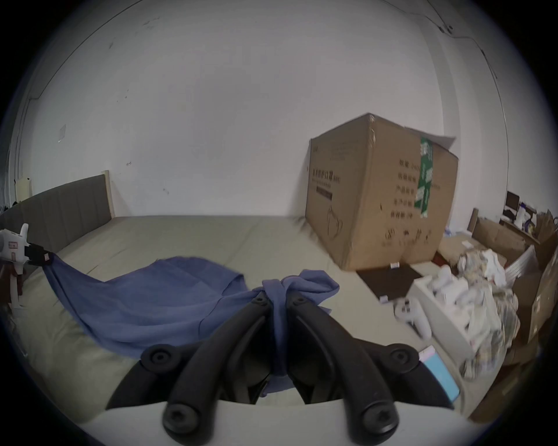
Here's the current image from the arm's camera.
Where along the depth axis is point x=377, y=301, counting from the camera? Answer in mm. around 364mm
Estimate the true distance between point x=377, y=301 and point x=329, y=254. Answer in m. around 0.271m
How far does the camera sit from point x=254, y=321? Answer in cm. around 7.3cm
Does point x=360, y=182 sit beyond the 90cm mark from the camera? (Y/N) N
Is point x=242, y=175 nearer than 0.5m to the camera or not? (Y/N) N
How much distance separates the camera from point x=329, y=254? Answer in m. around 0.608m
